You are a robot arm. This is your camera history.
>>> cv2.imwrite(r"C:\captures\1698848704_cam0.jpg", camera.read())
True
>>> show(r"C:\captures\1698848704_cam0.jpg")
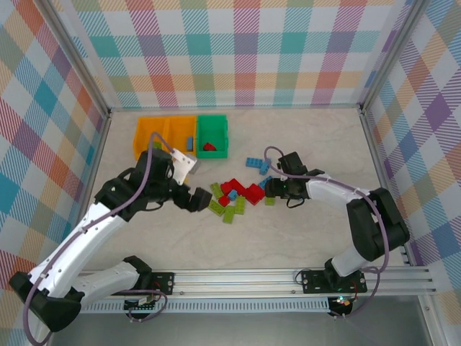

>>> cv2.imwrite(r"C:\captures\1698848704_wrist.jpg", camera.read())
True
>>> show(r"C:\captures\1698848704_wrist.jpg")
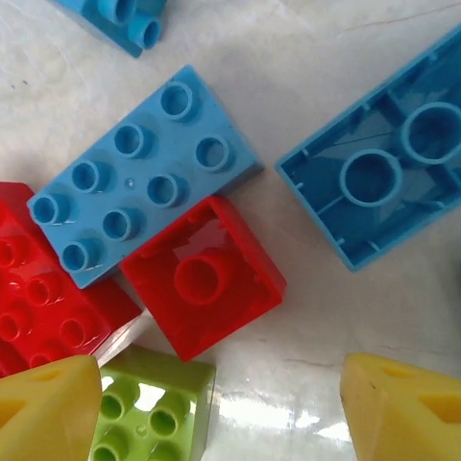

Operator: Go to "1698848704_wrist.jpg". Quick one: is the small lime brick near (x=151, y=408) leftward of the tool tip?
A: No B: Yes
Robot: B
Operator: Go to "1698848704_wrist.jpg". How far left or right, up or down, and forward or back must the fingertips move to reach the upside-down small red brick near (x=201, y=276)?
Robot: 0.005 metres to the left, 0.017 metres up, 0.018 metres forward.
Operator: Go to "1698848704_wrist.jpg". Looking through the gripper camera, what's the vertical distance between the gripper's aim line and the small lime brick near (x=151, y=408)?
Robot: 0.020 metres down.
